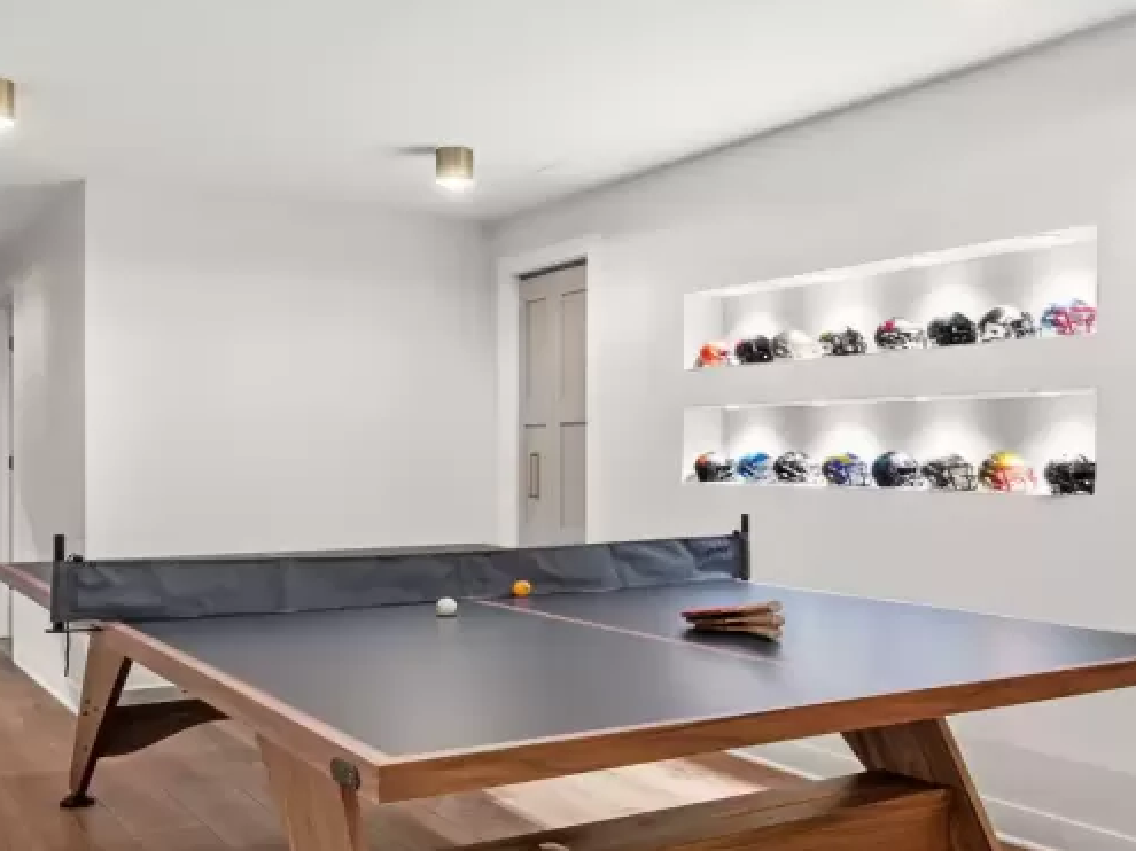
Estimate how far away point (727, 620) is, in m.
2.518
